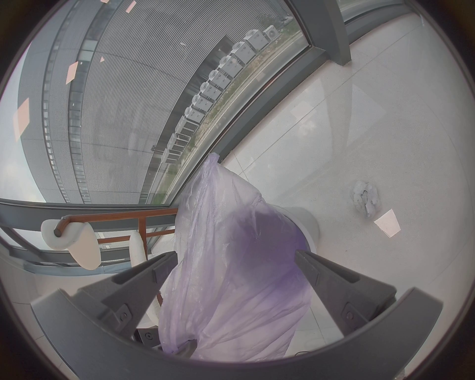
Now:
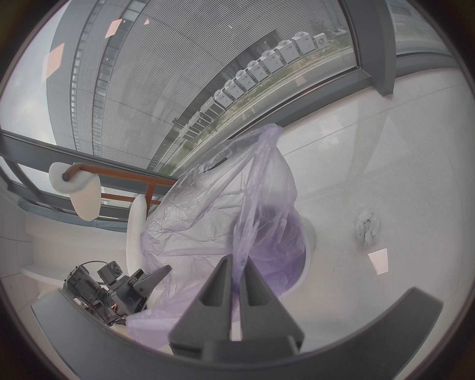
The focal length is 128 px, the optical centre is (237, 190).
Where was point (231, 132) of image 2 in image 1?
[209, 144]
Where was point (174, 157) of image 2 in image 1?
[162, 184]
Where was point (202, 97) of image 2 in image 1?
[173, 119]
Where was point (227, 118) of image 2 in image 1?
[203, 132]
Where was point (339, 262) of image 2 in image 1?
[349, 240]
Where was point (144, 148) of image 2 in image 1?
[131, 182]
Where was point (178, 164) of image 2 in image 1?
[168, 189]
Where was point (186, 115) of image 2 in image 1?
[163, 140]
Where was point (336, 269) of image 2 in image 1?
[348, 247]
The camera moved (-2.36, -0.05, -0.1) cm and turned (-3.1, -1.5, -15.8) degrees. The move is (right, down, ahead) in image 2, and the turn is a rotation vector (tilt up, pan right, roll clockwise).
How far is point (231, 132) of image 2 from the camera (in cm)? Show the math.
Same point in image 1: (209, 144)
Lens distortion: small
With the camera's turn undone = (209, 144) rotated by (3.1, 1.5, 15.8) degrees = (227, 131)
Disparity in x = 227 - 231 = -4 px, too small to triangulate
Depth ≈ 66.7 cm
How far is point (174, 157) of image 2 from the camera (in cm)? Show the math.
Same point in image 1: (162, 184)
Lens distortion: too large to triangulate
Depth ≈ 80.7 cm
